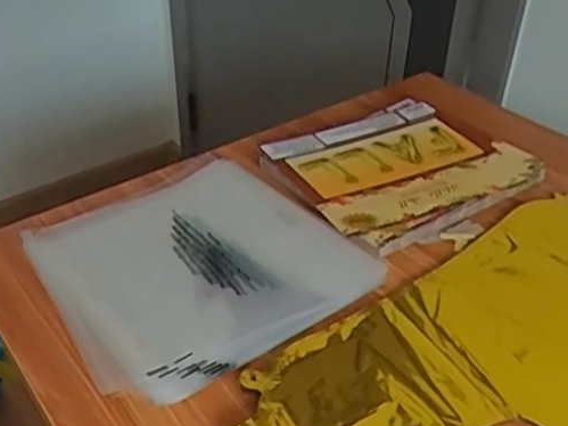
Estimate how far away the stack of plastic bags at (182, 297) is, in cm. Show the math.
Endpoints: (100, 392), (368, 252)
True size ~ 24.0 cm
Size in pixels = sqrt((368 - 100)**2 + (392 - 252)**2) = 302 px
Focal length ~ 700 px
Depth = focal length * true size / size in pixels = 700 * 24.0 / 302 = 55.6 cm
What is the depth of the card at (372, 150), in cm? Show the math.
Endpoints: (260, 160), (483, 152)
True size ~ 20.7 cm
Size in pixels = sqrt((483 - 260)**2 + (160 - 152)**2) = 223 px
Depth = focal length * true size / size in pixels = 700 * 20.7 / 223 = 65.0 cm
